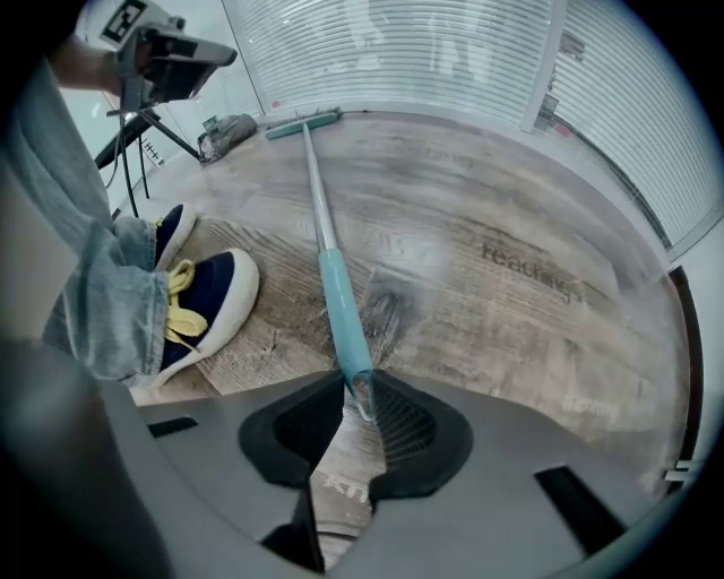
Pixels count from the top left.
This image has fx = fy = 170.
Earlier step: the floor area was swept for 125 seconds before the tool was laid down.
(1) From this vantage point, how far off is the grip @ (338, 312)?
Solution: 0.143 m
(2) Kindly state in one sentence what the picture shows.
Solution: The picture shows a wide-angle view from a gripper at the handle of a broom-like cleaning tool on a wood-patterned floor, with a person standing to the left.
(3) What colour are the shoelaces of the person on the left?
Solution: The shoelaces are yellow.
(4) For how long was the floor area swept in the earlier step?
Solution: 125 seconds.
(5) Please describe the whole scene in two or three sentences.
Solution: A gripper with dark, ribbed pads is positioned around the end of a long-handled cleaning tool that lies across a wood-patterned floor. A person in jeans and laced shoes stands on the left, near a hand-held device with a black-and-white marker. Glass panels with horizontal blinds line the far side and the right of the room.
